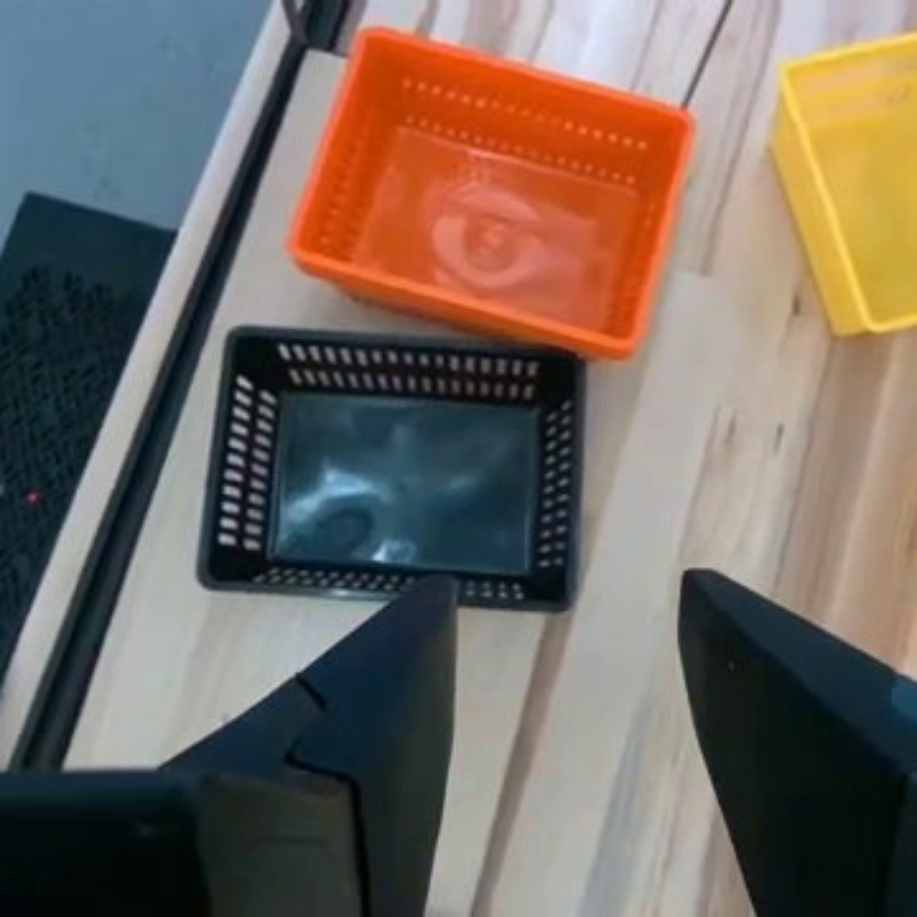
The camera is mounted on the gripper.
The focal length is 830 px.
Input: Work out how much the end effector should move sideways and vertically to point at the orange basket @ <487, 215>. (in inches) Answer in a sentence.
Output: To face the orange basket @ <487, 215> head-on, the hand should translate 0.5 inches to the left and 1.3 inches up.
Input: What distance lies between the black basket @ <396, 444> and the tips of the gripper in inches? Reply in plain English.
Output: Straight-line range from the fingertips to the black basket @ <396, 444>: 12.0 inches.
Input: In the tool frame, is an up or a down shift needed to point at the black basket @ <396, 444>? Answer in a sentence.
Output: In gripper coordinates, pointing straight at the black basket @ <396, 444> requires the gripper to move down.
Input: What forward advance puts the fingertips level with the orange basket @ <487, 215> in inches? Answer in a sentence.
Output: In the pointing direction, the distance still to close between the jaws and the orange basket @ <487, 215> is 13.6 inches.
